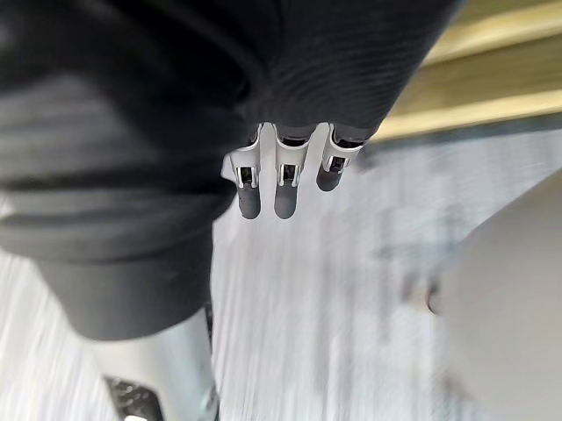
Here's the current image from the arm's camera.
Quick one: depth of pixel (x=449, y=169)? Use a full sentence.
The z-distance from the camera to pixel (x=449, y=169) is 523 mm.
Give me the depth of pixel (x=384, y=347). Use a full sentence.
Pixel (x=384, y=347) lies at roughly 520 mm from the camera.
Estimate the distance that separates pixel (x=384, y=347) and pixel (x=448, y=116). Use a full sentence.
The straight-line distance between pixel (x=384, y=347) and pixel (x=448, y=116) is 445 mm.
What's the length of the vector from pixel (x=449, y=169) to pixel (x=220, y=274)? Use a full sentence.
Between pixel (x=449, y=169) and pixel (x=220, y=274), the distance is 602 mm.
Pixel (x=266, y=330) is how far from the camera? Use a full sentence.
From the lens, pixel (x=266, y=330) is about 646 mm away.
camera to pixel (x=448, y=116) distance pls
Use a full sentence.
The range from the camera to pixel (x=448, y=116) is 457 mm.
